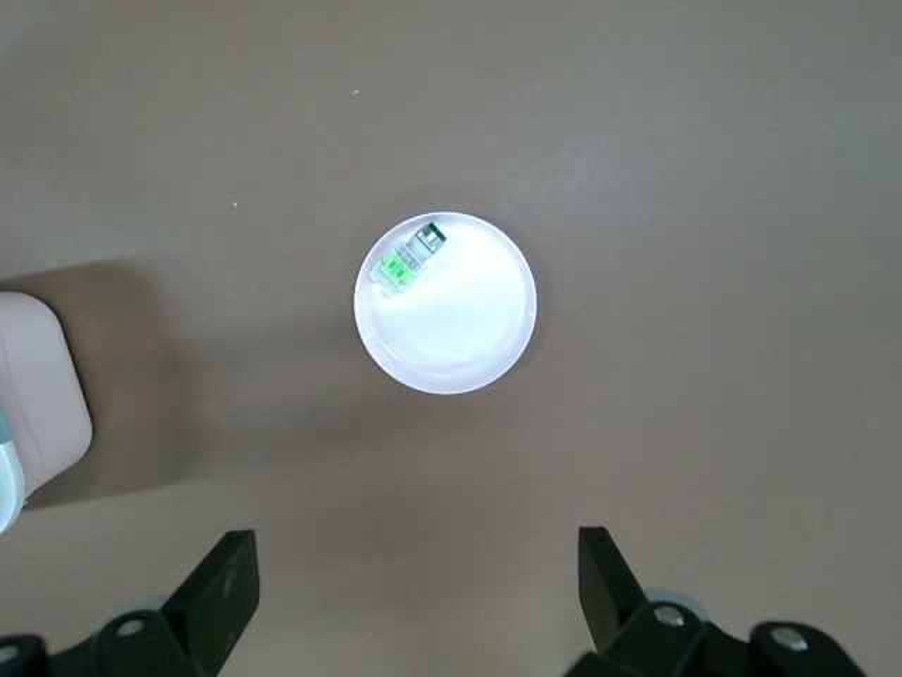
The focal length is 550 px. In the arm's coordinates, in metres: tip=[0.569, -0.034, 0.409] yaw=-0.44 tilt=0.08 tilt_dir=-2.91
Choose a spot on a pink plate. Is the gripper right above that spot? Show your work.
Pink plate: pixel (465, 330)
Spot straight below the gripper: (465, 332)
Gap right in the picture ≈ 0.001 m
Gap up in the picture ≈ 0.002 m
Picture right, in the arm's axes = (cos(yaw), sin(yaw)) = (cos(-0.44), sin(-0.44)) = (0.905, -0.426)
Picture up, in the arm's axes = (-sin(yaw), cos(yaw)) = (0.426, 0.905)
Move = gap right · picture right + gap up · picture up = 0.001 · (0.905, -0.426) + 0.002 · (0.426, 0.905) = (0.002, 0.001) m
New position = tip + move = (0.569, -0.034) + (0.002, 0.001) = (0.571, -0.033) m
Distance to move = √(0.002² + 0.001²) = 0.002 m
Lined up (within 0.02 m)? 0.002 < 0.02, so yes
